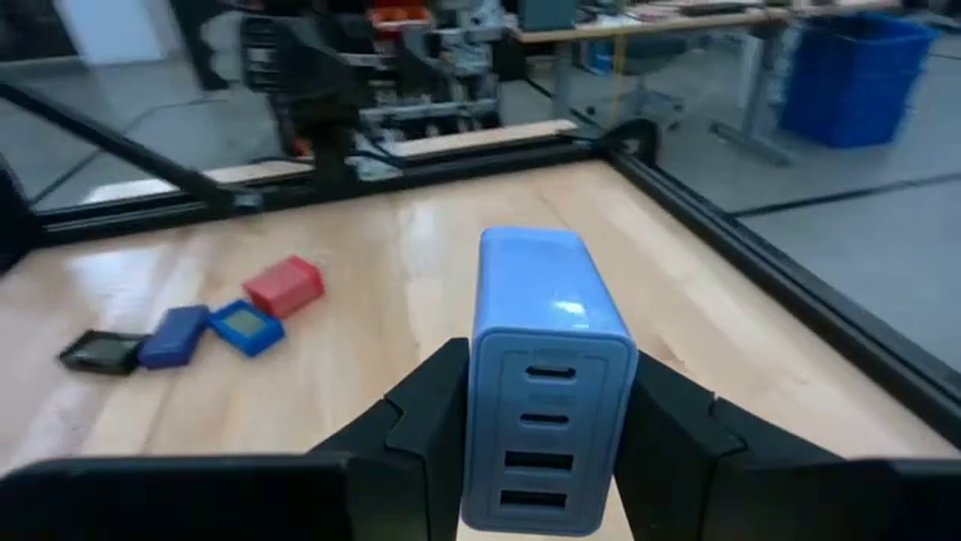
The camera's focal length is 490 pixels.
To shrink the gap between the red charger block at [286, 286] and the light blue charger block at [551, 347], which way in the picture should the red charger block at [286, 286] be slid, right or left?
Right
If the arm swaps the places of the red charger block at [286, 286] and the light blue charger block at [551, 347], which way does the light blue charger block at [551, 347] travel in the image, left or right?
Left
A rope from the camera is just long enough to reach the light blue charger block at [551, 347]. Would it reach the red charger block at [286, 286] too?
No
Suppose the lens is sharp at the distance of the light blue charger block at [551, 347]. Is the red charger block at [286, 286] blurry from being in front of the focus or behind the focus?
Behind the focus
